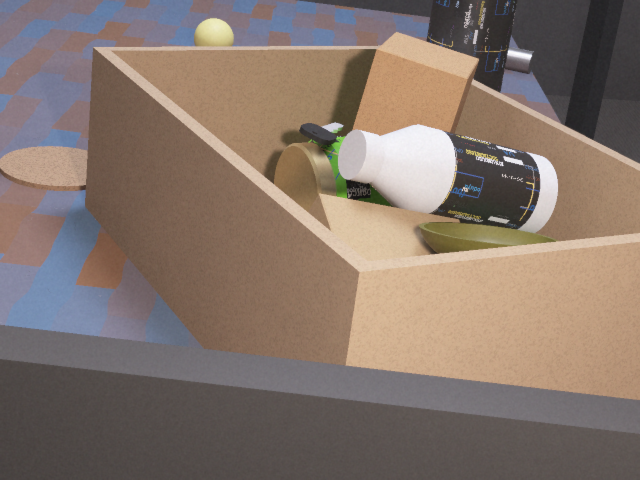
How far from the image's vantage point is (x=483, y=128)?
2.847 ft

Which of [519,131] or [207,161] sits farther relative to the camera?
[519,131]

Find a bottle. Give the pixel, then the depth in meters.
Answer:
(453, 176), 0.720 meters

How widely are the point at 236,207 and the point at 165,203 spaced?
0.105m

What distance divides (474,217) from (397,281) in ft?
0.669

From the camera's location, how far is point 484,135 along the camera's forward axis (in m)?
0.867

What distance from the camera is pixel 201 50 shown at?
87.2 centimetres

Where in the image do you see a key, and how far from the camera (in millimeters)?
(321, 133), 834 millimeters

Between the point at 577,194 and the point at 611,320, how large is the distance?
0.167m

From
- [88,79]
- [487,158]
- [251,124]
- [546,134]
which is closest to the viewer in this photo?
[487,158]

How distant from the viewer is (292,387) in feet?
1.121

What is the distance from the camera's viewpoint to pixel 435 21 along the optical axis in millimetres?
1095

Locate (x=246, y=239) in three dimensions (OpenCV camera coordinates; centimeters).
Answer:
(-3.9, 0.0, 64.4)

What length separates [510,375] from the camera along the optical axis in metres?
0.614

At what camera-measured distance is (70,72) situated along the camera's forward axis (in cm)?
120.6

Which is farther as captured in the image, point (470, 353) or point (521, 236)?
point (521, 236)

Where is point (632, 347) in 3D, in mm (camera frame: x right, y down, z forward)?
(169, 58, 650)

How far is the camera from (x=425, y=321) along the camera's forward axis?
571mm

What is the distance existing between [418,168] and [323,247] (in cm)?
16.0
